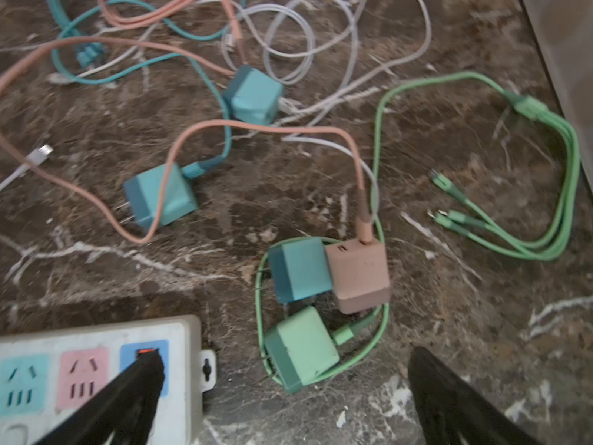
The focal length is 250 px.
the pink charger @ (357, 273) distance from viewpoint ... 18 cm
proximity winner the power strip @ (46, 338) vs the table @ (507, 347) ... the power strip
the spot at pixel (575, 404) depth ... 20 cm
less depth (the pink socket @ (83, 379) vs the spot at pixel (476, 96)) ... the pink socket @ (83, 379)
